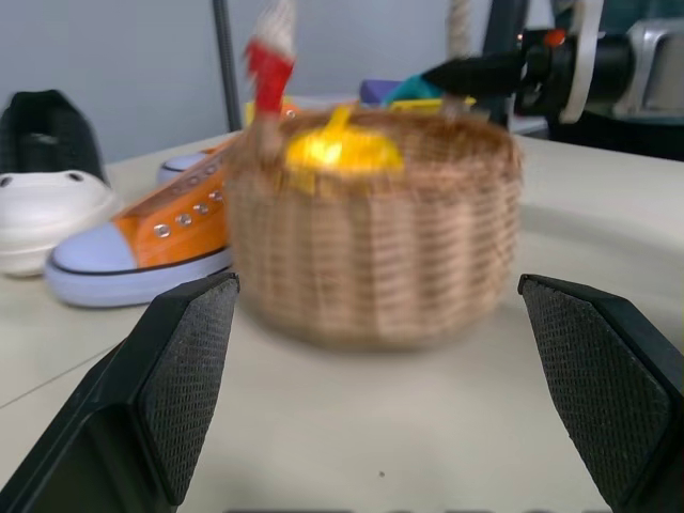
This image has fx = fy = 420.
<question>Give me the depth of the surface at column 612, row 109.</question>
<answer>27.8 cm</answer>
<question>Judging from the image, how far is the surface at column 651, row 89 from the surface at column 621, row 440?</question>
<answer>27.8 cm</answer>
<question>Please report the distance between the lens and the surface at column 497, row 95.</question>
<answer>27.7 cm</answer>
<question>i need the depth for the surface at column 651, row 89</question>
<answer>26.0 cm</answer>
